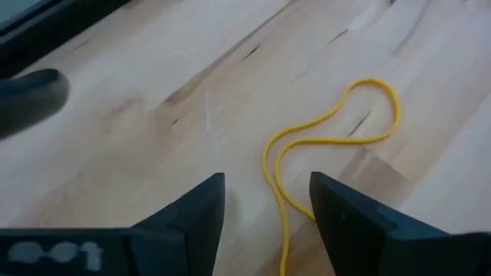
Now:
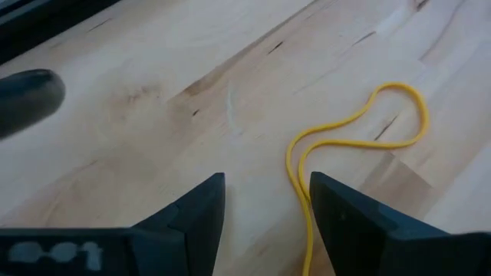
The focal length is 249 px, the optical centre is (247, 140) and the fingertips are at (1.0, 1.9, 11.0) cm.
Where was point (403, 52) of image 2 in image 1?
[375, 48]
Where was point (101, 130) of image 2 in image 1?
[90, 142]
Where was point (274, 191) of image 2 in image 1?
[252, 190]
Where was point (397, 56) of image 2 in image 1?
[369, 52]
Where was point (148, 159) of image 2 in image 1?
[134, 166]
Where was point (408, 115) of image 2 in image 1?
[381, 110]
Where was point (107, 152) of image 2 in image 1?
[97, 161]
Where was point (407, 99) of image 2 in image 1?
[380, 94]
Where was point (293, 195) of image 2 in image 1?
[271, 194]
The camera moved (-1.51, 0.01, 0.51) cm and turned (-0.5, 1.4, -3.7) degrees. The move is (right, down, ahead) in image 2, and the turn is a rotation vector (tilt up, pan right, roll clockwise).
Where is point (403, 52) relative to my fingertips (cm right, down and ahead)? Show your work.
Same point in image 1: (375, 48)
Lens distortion: small
Corrected for the turn = (375, 48) rotated by (0.5, -1.4, 3.7) degrees = (373, 55)
Disparity in x = 373 − 403 = -30 px
Pixels from centre = 373 − 247 = 126 px
Depth = (focal length × move right − pixels from centre × move ahead) ÷ disparity = (249 × (-1.51) − 126 × 0.51) ÷ (-30) = (-375.99 − 64.26) ÷ (-30) = -440.25 ÷ (-30) = 14.7 cm
Right of the camera = (x − centre x) × depth ÷ focal length = (403 − 247) × 14.7 ÷ 249 = 9.2 cm
Down from the camera = (y − centre y) × depth ÷ focal length = (52 − 140) × 14.7 ÷ 249 = -5.2 cm
From the fingertips = (right, down, depth) − fingertips = (9.2, -5.2, 14.7) − (1.0, 1.9, 11.0) = (8.2, -7.1, 3.7) cm
Between the fingers? no
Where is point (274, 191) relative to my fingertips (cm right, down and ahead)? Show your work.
Same point in image 1: (252, 190)
Lens distortion: small
Corrected for the turn = (252, 190) rotated by (0.5, -1.4, 3.7) degrees = (243, 188)
Disparity in x = 243 − 274 = -31 px
Pixels from centre = 243 − 247 = -4 px
Depth = (focal length × move right − pixels from centre × move ahead) ÷ disparity = (249 × (-1.51) − (-4) × 0.51) ÷ (-31) = (-375.99 − (-2.04)) ÷ (-31) = -373.95 ÷ (-31) = 12.1 cm
Right of the camera = (x − centre x) × depth ÷ focal length = (274 − 247) × 12.1 ÷ 249 = 1.3 cm
Down from the camera = (y − centre y) × depth ÷ focal length = (191 − 140) × 12.1 ÷ 249 = 2.5 cm
From the fingertips = (right, down, depth) − fingertips = (1.3, 2.5, 12.1) − (1.0, 1.9, 11.0) = (0.3, 0.6, 1.1) cm
Between the fingers? maybe
